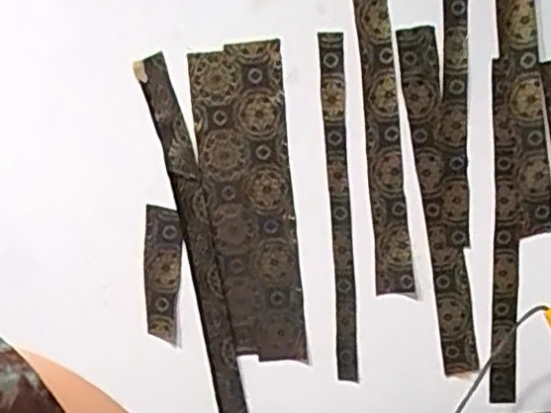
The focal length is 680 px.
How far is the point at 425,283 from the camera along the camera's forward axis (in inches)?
34.83

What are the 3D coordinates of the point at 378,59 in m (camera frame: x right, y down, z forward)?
(0.132, -0.189, 0.873)

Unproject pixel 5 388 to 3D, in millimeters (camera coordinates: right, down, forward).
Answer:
(-94, 64, 241)

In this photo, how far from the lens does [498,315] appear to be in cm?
88.2

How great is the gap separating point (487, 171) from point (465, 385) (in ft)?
0.92

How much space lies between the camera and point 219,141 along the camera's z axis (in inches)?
34.27

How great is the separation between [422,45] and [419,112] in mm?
83

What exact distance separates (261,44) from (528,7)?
1.105 ft

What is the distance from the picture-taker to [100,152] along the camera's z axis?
894 mm

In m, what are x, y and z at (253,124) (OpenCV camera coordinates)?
(-0.028, -0.104, 0.869)

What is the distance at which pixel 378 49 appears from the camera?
0.87 metres

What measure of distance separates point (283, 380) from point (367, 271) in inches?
7.26

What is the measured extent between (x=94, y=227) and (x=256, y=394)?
12.21 inches

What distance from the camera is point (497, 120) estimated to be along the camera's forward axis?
857 mm

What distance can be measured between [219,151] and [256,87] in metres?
0.10

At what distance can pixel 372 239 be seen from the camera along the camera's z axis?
2.903ft

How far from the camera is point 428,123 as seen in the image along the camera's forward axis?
2.862 feet

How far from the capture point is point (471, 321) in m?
0.90
